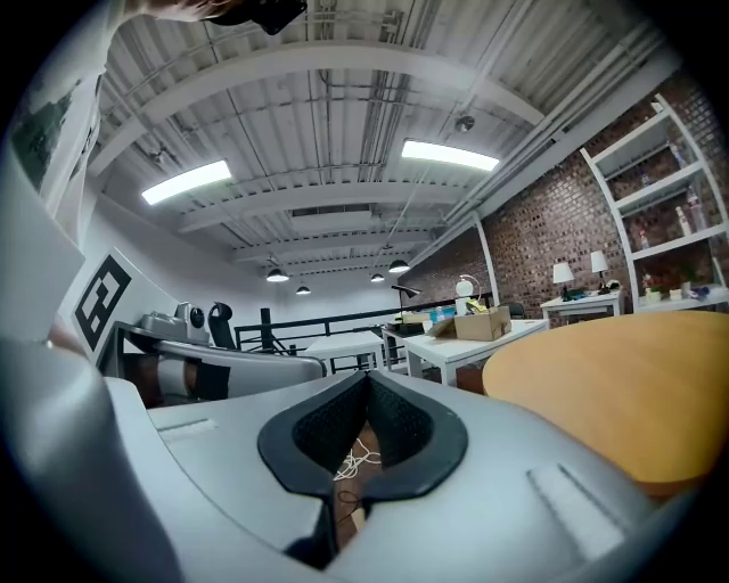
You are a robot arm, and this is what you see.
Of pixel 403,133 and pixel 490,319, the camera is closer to pixel 490,319.
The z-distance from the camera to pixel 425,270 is 16.7 feet.
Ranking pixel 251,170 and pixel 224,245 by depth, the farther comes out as pixel 224,245.
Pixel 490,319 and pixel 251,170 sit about 9.4 feet from each other.
